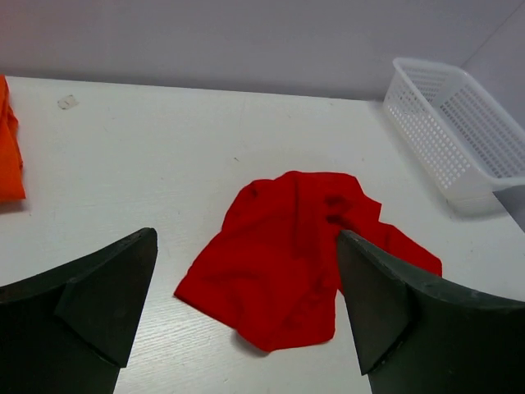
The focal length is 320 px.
- Determine whether the red cloth at (x=265, y=277) is within 100 millimetres of the end-effector fingertips. (yes/no)
- no
